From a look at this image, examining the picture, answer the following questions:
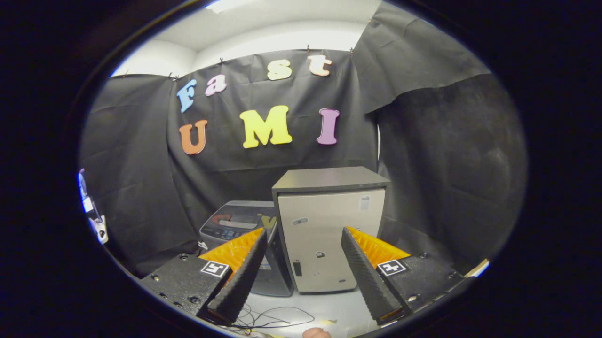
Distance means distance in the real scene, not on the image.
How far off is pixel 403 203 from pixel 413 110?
0.58 meters

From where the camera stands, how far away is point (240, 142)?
103.4 centimetres

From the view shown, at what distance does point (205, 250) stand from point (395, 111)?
2060 millimetres

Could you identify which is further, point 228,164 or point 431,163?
point 228,164

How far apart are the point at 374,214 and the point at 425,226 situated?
438 millimetres

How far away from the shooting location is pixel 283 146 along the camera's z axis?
103.9cm

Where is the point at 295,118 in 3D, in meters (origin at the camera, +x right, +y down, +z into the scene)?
(-0.067, -0.447, 0.985)

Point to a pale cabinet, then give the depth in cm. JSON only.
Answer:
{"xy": [324, 234], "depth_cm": 48.8}

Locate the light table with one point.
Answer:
(324, 310)

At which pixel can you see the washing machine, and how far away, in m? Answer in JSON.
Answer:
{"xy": [242, 225], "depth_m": 0.756}

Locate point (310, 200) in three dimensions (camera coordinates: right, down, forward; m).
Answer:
(0.017, 0.084, 0.444)

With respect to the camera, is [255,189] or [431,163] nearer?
[431,163]

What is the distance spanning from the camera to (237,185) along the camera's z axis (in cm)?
113.2

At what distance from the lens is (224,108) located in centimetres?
97.1

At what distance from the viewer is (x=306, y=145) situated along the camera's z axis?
3.402 ft

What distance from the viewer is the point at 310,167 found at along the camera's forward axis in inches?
42.82

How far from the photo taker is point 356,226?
462 mm

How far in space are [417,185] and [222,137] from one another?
131.5 cm

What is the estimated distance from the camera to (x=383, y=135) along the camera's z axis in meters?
0.84
